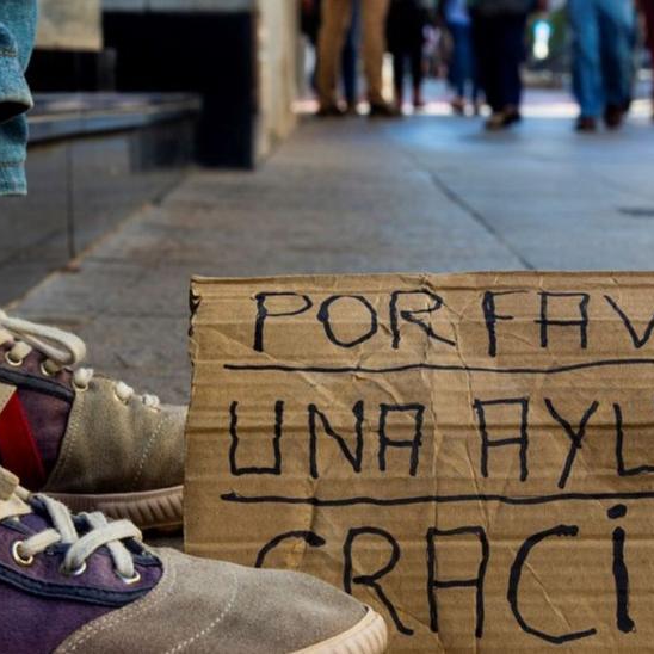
Identify the one closer to the camera: the spot at pixel (x=426, y=401) or the rubber sole @ (x=133, y=506). Format: JSON
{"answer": "spot at pixel (x=426, y=401)"}
Identify the one closer to the camera: the purple sneaker @ (x=53, y=418) or the spot at pixel (x=333, y=480). Format: JSON
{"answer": "spot at pixel (x=333, y=480)"}
what is distance of the spot at pixel (x=554, y=381) to the camera
(Unit: cm) Format: JSON
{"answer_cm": 119.5}
distance camera the spot at pixel (x=523, y=423)
(Unit: cm) Format: JSON
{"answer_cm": 118.5}
